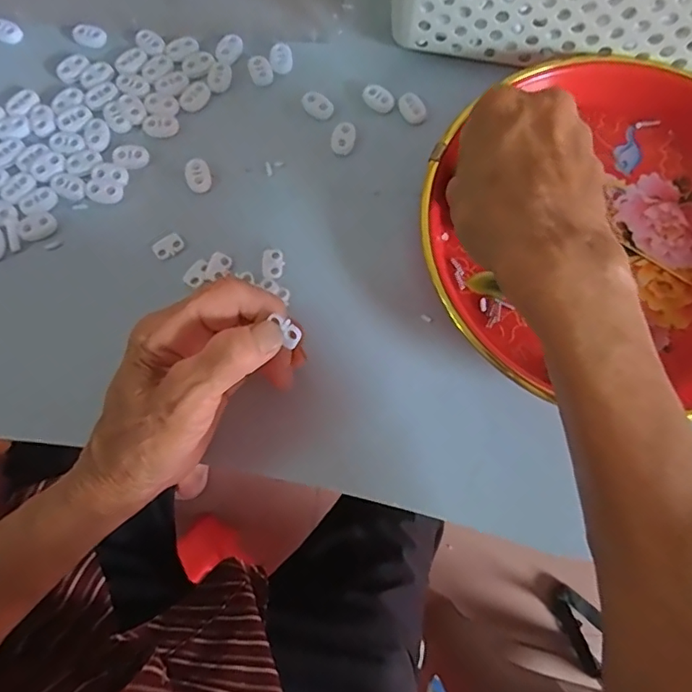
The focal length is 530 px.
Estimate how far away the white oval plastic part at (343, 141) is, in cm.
34.2
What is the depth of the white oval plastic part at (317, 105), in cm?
34.6
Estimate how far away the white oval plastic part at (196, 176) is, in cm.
33.2
